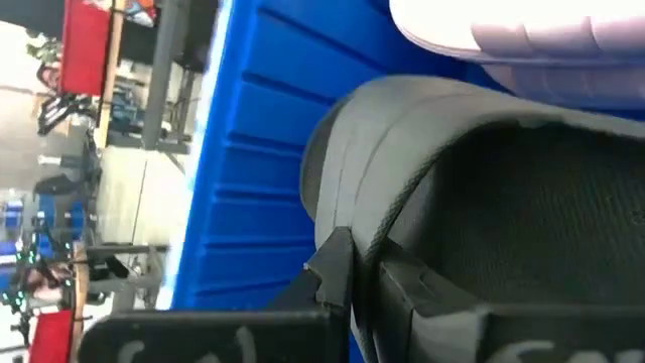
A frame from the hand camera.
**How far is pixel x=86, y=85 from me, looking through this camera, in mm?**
~1974mm.

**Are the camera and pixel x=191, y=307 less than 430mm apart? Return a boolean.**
True

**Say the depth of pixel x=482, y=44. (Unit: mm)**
~167mm.

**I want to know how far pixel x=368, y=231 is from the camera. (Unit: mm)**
~88mm.

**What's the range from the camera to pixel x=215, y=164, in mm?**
~172mm.

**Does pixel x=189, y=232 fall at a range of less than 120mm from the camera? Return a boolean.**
False

